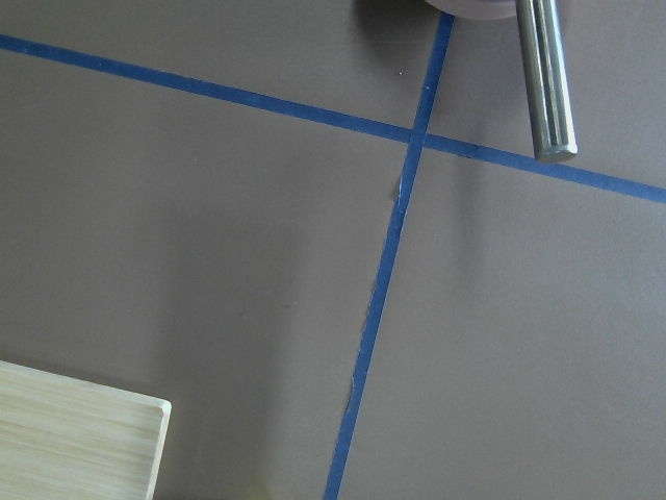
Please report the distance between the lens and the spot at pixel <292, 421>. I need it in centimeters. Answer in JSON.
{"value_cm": 35.2}
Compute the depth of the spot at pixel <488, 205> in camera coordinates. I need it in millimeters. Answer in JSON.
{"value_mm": 348}
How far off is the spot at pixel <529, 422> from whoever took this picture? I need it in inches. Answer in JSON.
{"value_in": 13.8}
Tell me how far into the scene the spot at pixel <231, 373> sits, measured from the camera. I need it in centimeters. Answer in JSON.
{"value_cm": 35.2}
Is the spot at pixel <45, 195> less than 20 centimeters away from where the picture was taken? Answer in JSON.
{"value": false}
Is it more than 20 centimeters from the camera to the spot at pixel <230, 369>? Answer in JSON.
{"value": true}
